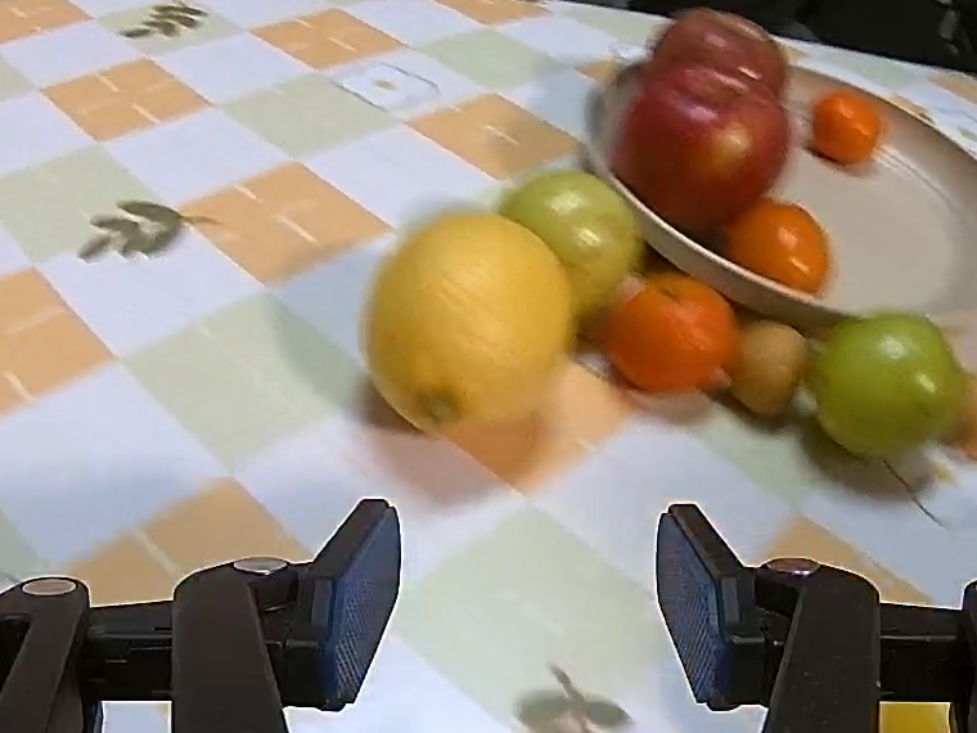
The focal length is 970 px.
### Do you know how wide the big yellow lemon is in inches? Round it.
roughly 2 inches

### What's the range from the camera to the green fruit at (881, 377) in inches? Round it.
roughly 10 inches

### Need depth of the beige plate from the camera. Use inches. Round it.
roughly 15 inches

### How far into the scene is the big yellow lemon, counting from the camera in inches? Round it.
roughly 9 inches

